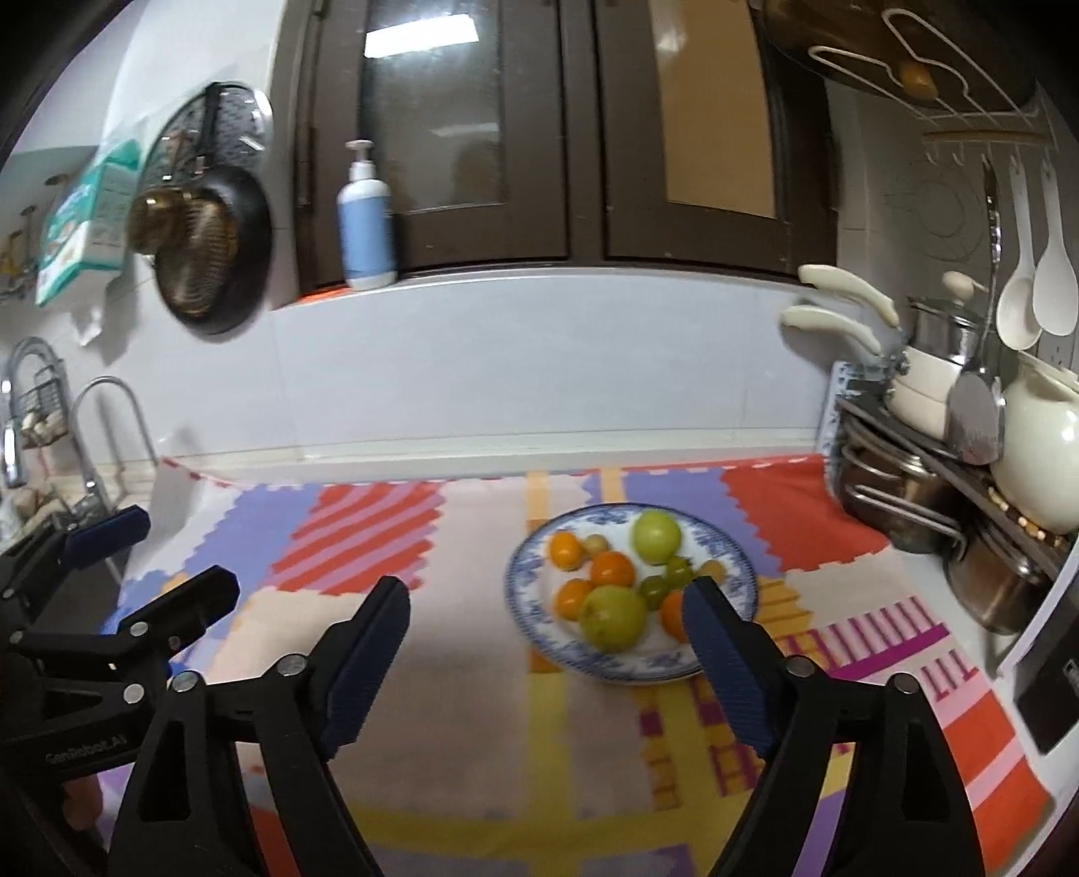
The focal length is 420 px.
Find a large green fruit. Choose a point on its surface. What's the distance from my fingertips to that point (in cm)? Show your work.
Where the fingertips would meet: pixel (548, 579), depth ≈ 12.9 cm
Large green fruit: pixel (656, 537), depth ≈ 35.2 cm
Ahead = object depth − fingertip depth = 35.2 − 12.9 = 22.3 cm
Right of the fingertips ≈ 9.6 cm
Down from the fingertips ≈ 2.7 cm
Distance = √(ahead² + right² + down²) = √(22.3² + 9.6² + 2.7²) = 24.4 cm
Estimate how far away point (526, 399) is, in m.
0.474
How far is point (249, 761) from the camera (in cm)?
17.7
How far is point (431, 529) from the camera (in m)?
0.432
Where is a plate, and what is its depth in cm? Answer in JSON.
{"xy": [732, 554], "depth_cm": 35.7}
